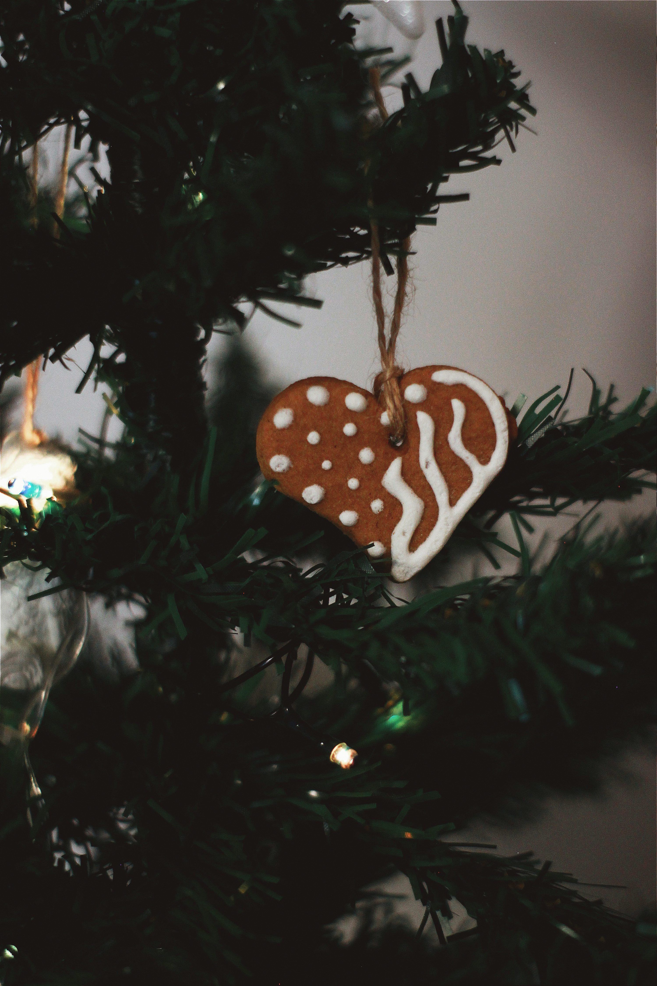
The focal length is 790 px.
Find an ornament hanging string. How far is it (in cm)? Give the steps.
Position in the image: (387, 345)
Endpoints: (375, 67), (393, 443)
Span in pixels = sqrt((393 - 375)**2 + (443 - 67)**2) = 376 px
Actual span ~ 10.1 cm
Distance from the camera = focal length * actual span / span in pixels = 790 * 10.1 / 376 = 21.2 cm
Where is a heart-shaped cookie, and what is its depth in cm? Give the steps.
Position in the image: (382, 474)
Endpoints: (258, 455), (504, 461)
Span in pixels = sqrt((504 - 258)**2 + (461 - 455)**2) = 246 px
Actual span ~ 6.6 cm
Distance from the camera = focal length * actual span / span in pixels = 790 * 6.6 / 246 = 21.2 cm
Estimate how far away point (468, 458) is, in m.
0.212
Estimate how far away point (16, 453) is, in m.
0.242
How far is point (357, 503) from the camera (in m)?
0.210
